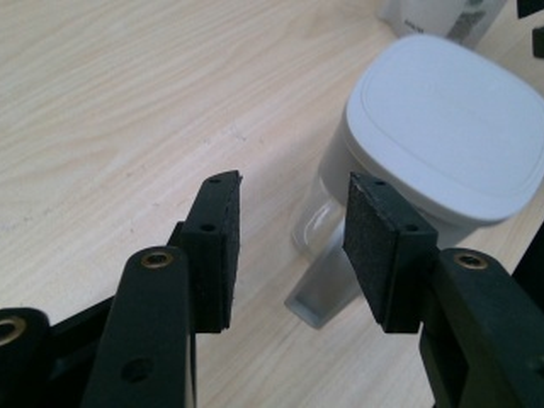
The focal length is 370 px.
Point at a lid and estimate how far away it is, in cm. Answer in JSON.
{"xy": [451, 123], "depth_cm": 13.6}
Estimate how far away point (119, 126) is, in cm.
25.2
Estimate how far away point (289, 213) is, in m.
0.240
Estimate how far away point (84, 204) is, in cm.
21.9
